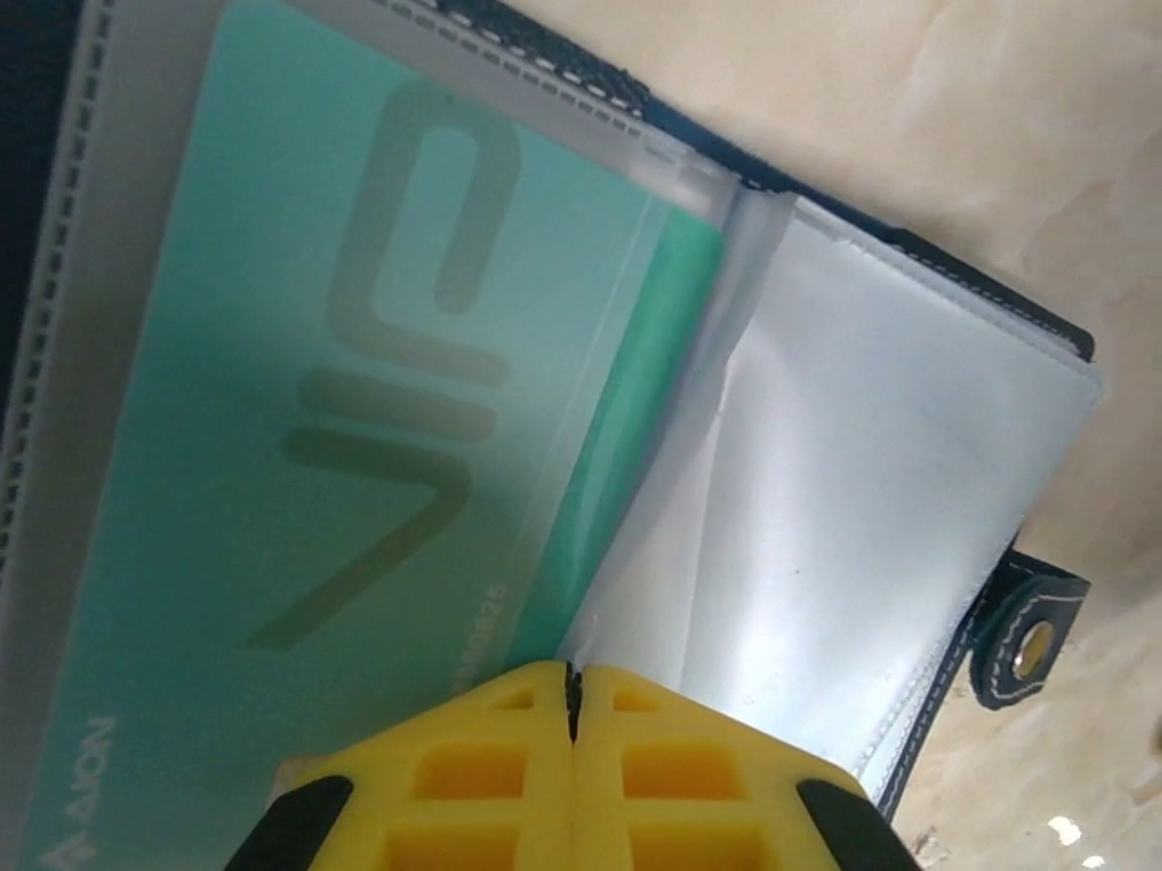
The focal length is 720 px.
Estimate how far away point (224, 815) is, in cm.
8.9
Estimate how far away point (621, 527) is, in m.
0.092
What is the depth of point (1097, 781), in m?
0.189
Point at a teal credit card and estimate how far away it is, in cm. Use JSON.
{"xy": [422, 318], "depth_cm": 7.4}
